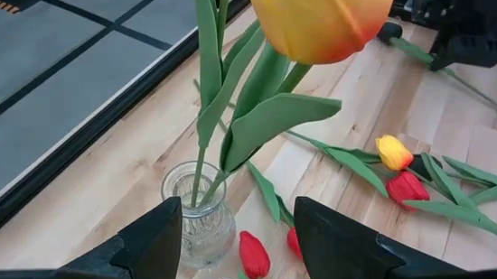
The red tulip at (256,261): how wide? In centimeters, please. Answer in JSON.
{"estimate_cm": 2.6}

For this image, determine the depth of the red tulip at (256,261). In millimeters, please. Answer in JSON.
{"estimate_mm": 295}

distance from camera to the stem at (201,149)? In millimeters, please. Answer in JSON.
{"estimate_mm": 217}

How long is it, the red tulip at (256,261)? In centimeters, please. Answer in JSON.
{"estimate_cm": 4.9}

